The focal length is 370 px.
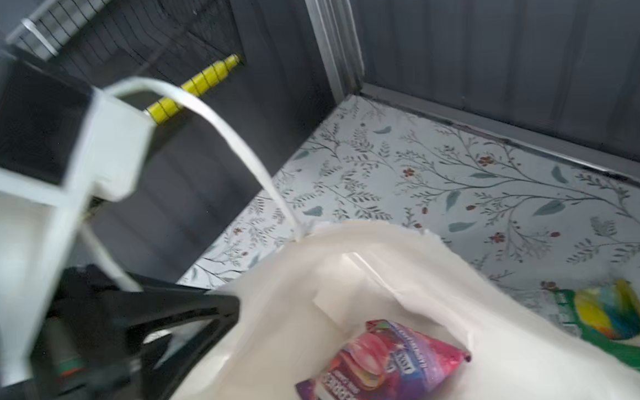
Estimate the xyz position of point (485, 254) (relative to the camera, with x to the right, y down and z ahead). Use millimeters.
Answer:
(185, 62, 489)

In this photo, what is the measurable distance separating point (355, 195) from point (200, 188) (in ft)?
0.815

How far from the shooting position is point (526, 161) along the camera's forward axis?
54.3 cm

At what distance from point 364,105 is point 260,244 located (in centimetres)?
29.2

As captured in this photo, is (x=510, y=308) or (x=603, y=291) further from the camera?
(x=603, y=291)

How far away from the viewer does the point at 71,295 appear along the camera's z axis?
0.125 meters

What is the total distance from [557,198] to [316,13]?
0.414 m

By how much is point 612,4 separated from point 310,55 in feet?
1.224

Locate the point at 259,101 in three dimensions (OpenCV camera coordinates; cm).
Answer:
(-10.5, -15.0, 61.6)

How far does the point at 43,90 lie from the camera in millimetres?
90

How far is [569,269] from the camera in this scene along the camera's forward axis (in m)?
0.457

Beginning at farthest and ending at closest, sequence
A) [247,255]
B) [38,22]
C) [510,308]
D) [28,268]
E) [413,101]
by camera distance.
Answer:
[413,101]
[247,255]
[38,22]
[510,308]
[28,268]

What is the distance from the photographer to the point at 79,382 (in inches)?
3.70

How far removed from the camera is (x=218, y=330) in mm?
179

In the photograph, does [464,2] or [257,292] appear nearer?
[257,292]

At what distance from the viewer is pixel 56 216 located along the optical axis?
0.098 metres

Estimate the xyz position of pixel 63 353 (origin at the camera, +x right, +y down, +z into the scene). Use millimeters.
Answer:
(-82, 46, 101)

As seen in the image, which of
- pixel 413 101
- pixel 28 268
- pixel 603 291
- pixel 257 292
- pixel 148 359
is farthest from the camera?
pixel 413 101

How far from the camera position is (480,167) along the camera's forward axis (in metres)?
0.557

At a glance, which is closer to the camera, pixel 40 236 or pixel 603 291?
pixel 40 236

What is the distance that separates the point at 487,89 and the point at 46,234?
597mm

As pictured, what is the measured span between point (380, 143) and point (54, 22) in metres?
0.466

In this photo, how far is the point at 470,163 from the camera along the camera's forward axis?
564 millimetres
